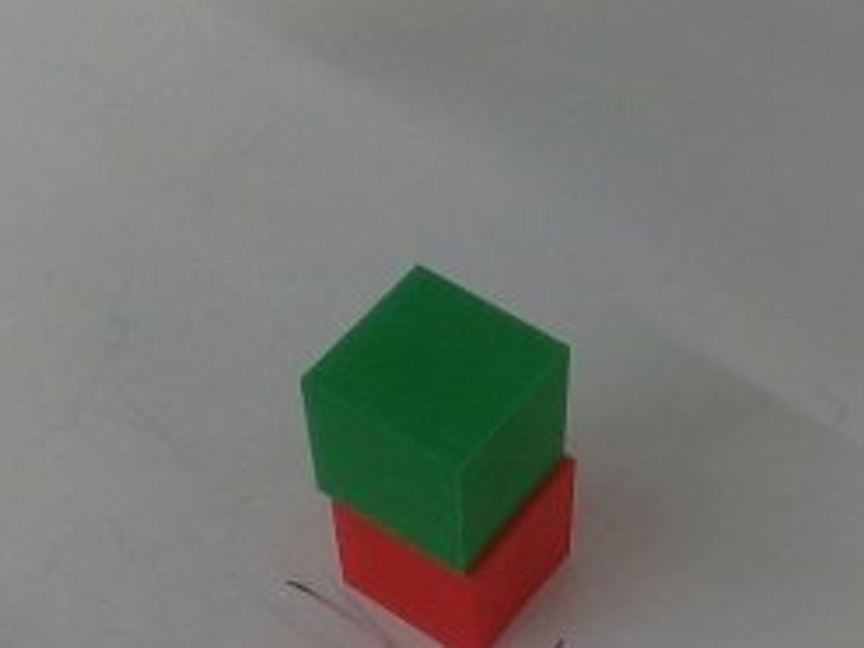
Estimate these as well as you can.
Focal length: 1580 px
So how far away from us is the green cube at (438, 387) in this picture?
41 cm

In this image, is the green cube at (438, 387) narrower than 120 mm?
yes

